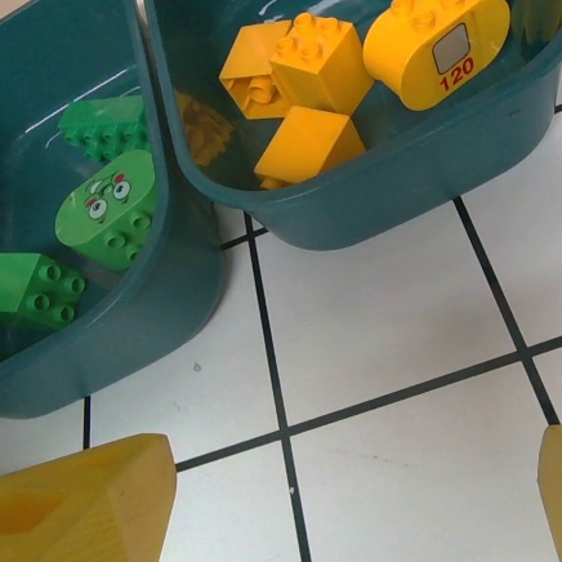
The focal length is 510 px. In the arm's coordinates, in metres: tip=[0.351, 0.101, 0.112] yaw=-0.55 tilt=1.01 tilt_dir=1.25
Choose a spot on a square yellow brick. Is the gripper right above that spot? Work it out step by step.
Square yellow brick: pixel (319, 68)
Spot straight below the gripper: (452, 503)
Offset right in the image ≈ -0.032 m
Offset up in the image ≈ 0.179 m
Image right, in the arm's axes = (cos(yaw), sin(yaw)) = (cos(-0.55), sin(-0.55)) = (0.853, -0.523)
Image up, in the arm's axes = (-sin(yaw), cos(yaw)) = (0.523, 0.853)
Move = offset right × image right + offset up × image up = -0.032 × (0.853, -0.523) + 0.179 × (0.523, 0.853) = (0.066, 0.169) m
New position = tip + move = (0.351, 0.101) + (0.066, 0.169) = (0.417, 0.270) m
Length of the move = √(0.066² + 0.169²) = 0.181 m
Lined up (within 0.02 m)? 0.181 ≥ 0.02, so no
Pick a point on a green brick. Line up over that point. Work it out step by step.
Green brick: pixel (23, 290)
Spot straight below the gripper: (452, 503)
Offset right in the image ≈ -0.190 m
Offset up in the image ≈ 0.098 m
Image right, in the arm's axes = (cos(yaw), sin(yaw)) = (cos(-0.55), sin(-0.55)) = (0.853, -0.523)
Image up, in the arm's axes = (-sin(yaw), cos(yaw)) = (0.523, 0.853)
Move = offset right × image right + offset up × image up = -0.190 × (0.853, -0.523) + 0.098 × (0.523, 0.853) = (-0.111, 0.183) m
New position = tip + move = (0.351, 0.101) + (-0.111, 0.183) = (0.240, 0.284) m
Length of the move = √((-0.111)² + 0.183²) = 0.214 m
Lined up to begin with (within 0.02 m)? 0.214 ≥ 0.02, so no
